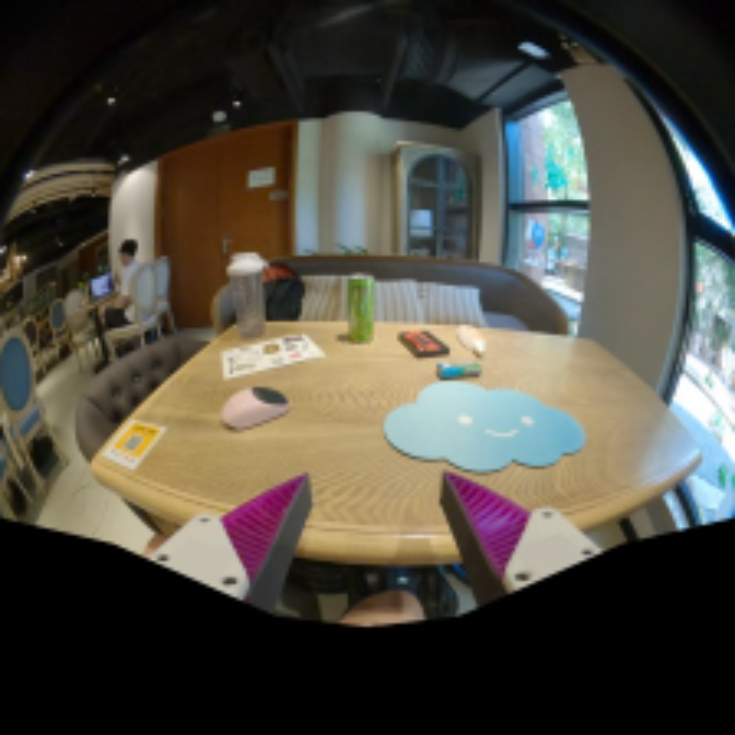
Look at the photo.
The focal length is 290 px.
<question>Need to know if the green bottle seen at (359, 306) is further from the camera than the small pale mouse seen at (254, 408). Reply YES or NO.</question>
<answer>YES</answer>
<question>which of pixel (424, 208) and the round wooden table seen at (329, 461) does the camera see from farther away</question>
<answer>pixel (424, 208)</answer>
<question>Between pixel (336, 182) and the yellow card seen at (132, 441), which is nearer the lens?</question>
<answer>the yellow card seen at (132, 441)</answer>
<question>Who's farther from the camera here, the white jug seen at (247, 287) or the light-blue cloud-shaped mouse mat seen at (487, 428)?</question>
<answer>the white jug</answer>
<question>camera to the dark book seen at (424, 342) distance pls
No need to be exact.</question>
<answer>62 centimetres</answer>
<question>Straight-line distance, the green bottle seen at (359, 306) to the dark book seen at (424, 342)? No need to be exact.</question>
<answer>16 centimetres</answer>
